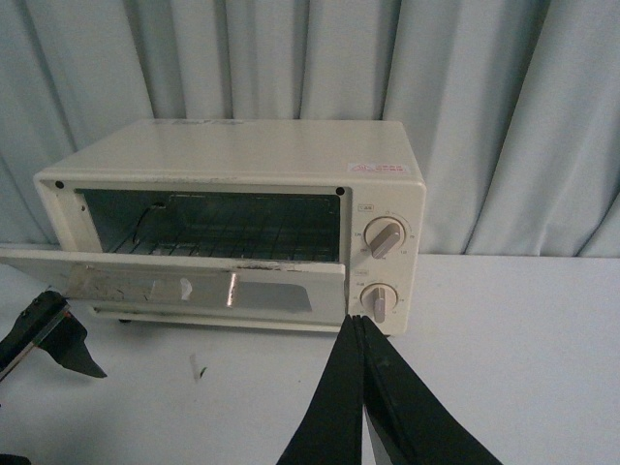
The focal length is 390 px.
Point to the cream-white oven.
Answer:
(252, 150)

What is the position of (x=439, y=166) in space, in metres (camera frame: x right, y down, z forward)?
(0.173, -0.095, 0.517)

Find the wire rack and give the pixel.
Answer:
[224, 232]

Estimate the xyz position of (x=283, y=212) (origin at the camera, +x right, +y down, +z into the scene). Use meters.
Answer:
(-0.039, -0.036, 0.563)

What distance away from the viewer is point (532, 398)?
383 millimetres

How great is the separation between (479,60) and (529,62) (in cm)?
6.0

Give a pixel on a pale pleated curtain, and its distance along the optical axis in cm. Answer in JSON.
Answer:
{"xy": [485, 116], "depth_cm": 48.0}

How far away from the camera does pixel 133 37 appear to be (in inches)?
18.44

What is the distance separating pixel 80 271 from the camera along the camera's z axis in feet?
0.977

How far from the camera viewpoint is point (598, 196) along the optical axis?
0.527 m

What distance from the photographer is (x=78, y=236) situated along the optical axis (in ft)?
1.282

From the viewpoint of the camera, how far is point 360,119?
50.1 cm

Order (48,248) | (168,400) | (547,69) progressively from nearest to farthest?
(168,400) → (547,69) → (48,248)

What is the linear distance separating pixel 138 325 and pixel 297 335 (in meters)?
0.199

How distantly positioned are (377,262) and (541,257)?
0.371m

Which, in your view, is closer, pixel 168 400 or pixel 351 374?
pixel 351 374

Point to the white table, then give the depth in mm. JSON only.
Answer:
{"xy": [503, 329], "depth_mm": 464}

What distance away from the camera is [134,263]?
0.939 feet

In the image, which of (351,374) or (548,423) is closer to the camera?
(351,374)

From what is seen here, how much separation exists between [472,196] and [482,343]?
20.8 centimetres

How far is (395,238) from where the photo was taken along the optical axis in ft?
1.108
